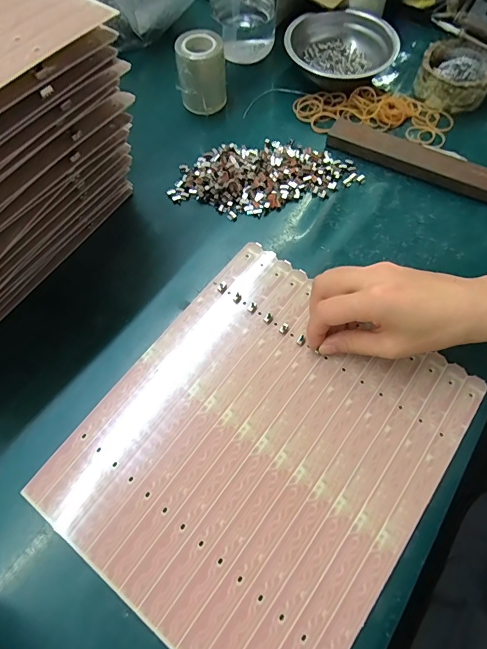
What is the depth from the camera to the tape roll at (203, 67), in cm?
43.4
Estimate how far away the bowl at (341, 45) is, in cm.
46.2
